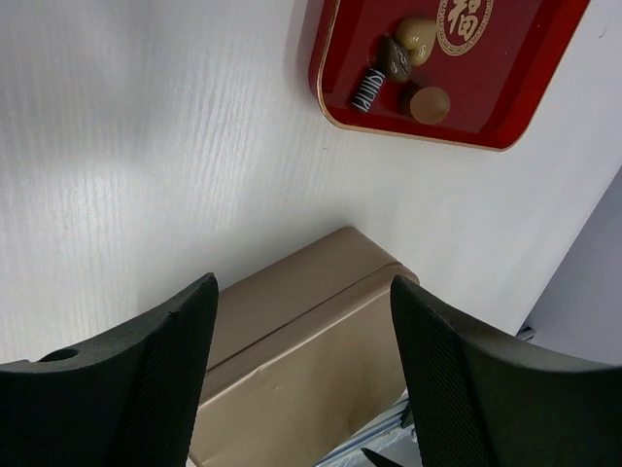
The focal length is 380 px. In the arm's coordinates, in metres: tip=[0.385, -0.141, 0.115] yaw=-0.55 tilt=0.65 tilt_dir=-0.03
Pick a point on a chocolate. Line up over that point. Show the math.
Chocolate: pixel (392, 57)
Going straight down, the gripper lands at: (209, 189)
Error right in the image ≈ 0.118 m
Error up in the image ≈ 0.063 m
Image right, in the arm's axes = (cos(yaw), sin(yaw)) = (cos(-0.55), sin(-0.55)) = (0.853, -0.523)
Image up, in the arm's axes = (-sin(yaw), cos(yaw)) = (0.523, 0.853)
Move = error right * image right + error up * image up = 0.118 * (0.853, -0.523) + 0.063 * (0.523, 0.853) = (0.134, -0.008) m
Target = tip + move = (0.385, -0.141) + (0.134, -0.008) = (0.519, -0.149) m
Distance to move = sqrt(0.134^2 + (-0.008)^2) = 0.134 m
Lined up before the move (within 0.02 m)? 0.134 >= 0.02, so no
